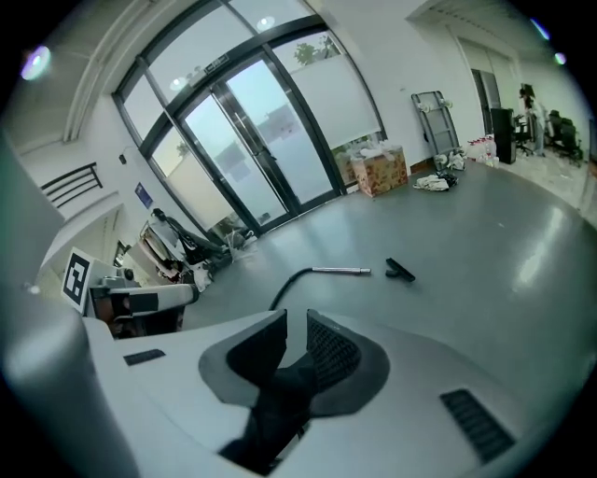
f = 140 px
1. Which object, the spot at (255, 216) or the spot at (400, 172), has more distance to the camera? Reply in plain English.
the spot at (255, 216)
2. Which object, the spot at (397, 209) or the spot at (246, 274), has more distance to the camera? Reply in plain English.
the spot at (246, 274)
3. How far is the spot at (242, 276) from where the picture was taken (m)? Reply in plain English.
That's 1.73m.
